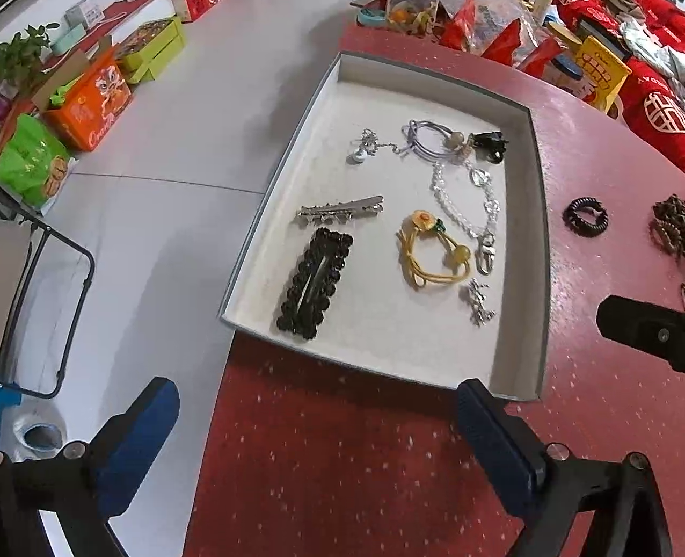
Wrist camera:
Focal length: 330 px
1. Do you think the small silver charm at <479, 300> or the red speckled table at <366, 498> is closer to the camera?
The red speckled table.
2. How far does the small silver charm at <479, 300> sit from the metal clasp at <486, 255>? (Unit: centimeters)
About 3.9 centimetres.
3. Distance from camera to the spot at <196, 440> minus distance to the silver alligator clip at <340, 210>: what is it? (Unit: centimeters)
About 42.4 centimetres.
4. I want to know how far the black beaded snap clip at <316, 280> is from the camera. (Unit: centimeters)
About 22.3 centimetres.
5. From the camera, how far is the spot at <93, 364>? (Unit: centimeters)
About 69.9 centimetres.
6. What distance is there between the silver alligator clip at <340, 210> and the spot at <101, 300>? (Unit: centimeters)
About 87.2 centimetres.
7. What distance is the metal clasp at <486, 255> from the camera at? (Unit: centimeters)
About 24.4 centimetres.
8. What depth does the camera see the spot at <101, 300> at? (Unit: centimeters)
About 76.6 centimetres.
